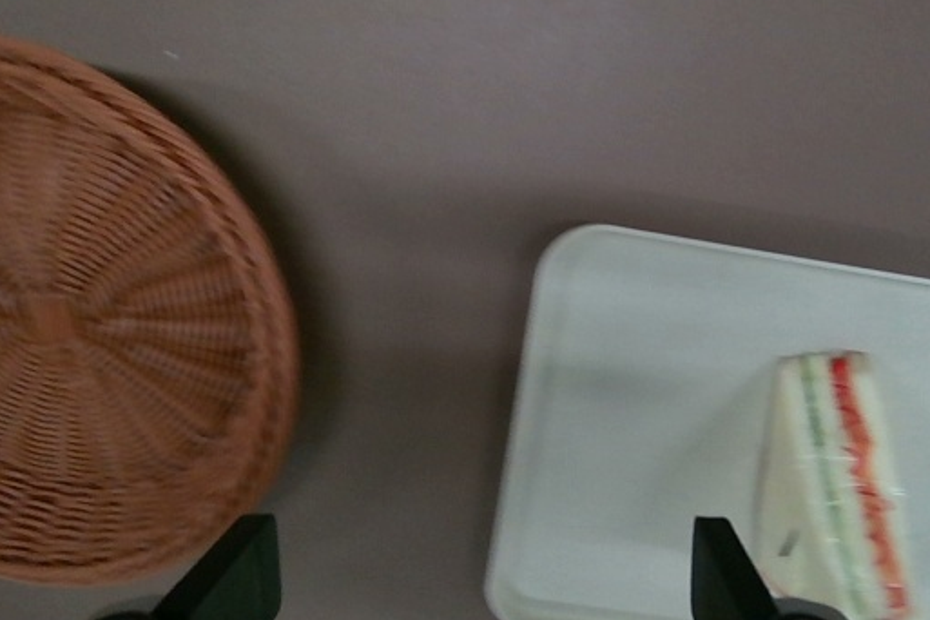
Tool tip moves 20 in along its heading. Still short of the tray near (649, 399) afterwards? No.
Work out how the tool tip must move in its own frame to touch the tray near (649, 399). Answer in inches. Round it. right 3; down 2; forward 9
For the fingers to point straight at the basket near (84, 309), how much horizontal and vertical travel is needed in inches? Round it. left 9; up 0
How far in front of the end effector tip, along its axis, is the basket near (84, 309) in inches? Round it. 9
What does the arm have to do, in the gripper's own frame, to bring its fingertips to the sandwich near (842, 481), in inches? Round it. right 6; down 3; forward 7
